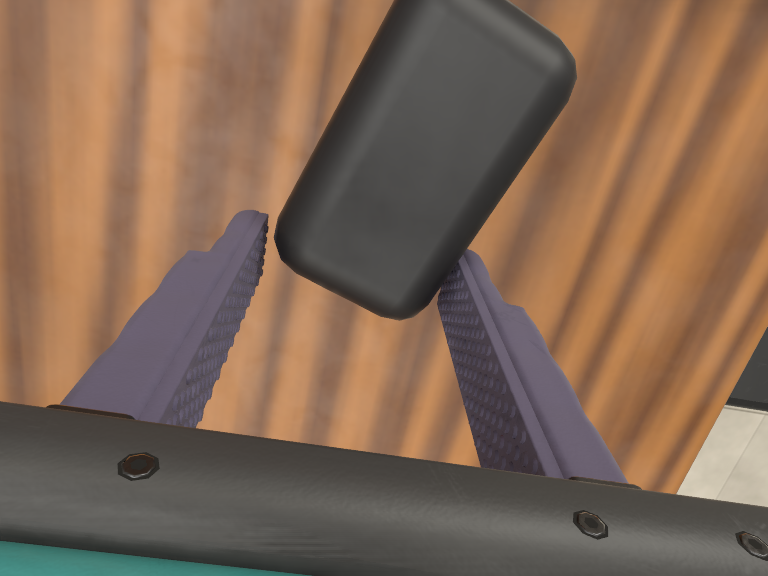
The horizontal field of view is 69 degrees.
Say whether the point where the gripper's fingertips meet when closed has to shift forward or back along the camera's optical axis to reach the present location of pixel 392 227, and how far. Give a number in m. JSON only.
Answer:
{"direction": "back", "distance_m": 0.034}

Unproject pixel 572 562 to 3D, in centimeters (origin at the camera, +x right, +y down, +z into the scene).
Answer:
(2.3, 3.3, 6.8)

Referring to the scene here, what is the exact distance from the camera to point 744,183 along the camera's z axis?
302mm

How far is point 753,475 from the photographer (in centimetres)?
142.9

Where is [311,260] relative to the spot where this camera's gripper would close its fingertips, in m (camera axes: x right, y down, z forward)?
(-0.013, 0.001, -0.030)

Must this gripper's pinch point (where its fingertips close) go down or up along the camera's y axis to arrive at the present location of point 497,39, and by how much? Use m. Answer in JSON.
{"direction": "up", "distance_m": 0.058}

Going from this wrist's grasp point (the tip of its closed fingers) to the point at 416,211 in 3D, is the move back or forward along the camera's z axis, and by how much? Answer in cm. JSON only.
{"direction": "back", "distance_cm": 3.6}

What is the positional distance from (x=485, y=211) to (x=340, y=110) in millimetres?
54

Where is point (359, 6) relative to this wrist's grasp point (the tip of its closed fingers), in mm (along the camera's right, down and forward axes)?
(-1, -120, 53)

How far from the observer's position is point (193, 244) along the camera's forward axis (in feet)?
1.004

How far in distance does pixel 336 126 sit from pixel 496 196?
0.054m

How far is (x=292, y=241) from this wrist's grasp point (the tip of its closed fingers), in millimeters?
36

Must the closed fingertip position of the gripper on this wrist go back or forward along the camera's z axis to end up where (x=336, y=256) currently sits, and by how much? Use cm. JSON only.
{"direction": "back", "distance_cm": 3.1}

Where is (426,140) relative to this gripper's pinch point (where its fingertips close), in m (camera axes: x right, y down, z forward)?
(0.023, -0.033, -0.045)

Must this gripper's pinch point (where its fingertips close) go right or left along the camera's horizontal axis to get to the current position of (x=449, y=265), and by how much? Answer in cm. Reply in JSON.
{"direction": "right", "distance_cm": 3.2}

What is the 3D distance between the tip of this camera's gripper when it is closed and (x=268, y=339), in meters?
0.143

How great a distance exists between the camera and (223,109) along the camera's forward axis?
0.278 m

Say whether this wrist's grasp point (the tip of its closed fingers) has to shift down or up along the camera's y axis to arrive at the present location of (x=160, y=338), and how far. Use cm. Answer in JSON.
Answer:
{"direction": "down", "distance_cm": 2.0}

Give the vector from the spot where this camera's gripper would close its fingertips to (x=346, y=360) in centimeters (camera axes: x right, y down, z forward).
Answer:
(-1.2, 5.4, 13.2)

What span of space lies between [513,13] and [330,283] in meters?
0.096
